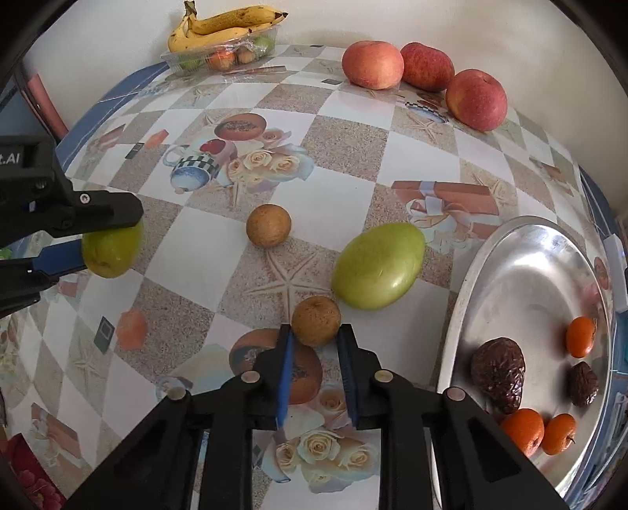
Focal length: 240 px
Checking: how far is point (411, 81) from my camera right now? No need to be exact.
22 centimetres.
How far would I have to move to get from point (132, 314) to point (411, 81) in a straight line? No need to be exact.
39 centimetres.
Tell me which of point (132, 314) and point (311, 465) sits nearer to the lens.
Point (311, 465).
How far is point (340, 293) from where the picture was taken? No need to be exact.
12 centimetres.
